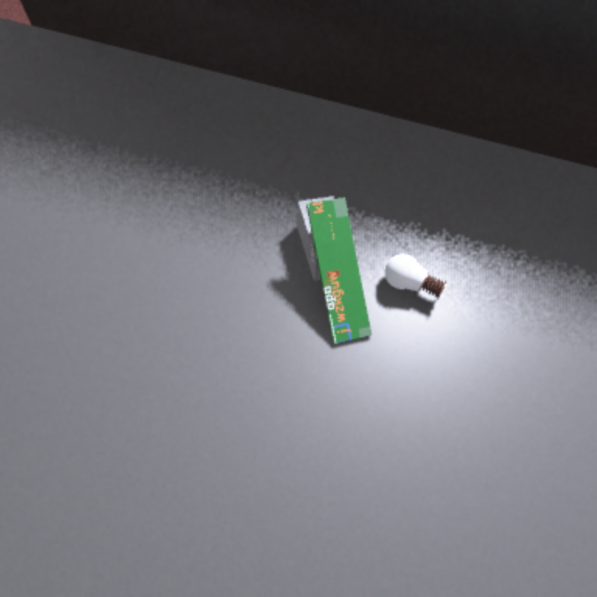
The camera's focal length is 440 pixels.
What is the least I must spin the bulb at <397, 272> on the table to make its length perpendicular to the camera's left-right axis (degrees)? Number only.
65
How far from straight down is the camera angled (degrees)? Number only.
30
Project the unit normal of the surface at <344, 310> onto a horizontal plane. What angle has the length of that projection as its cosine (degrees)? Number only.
62
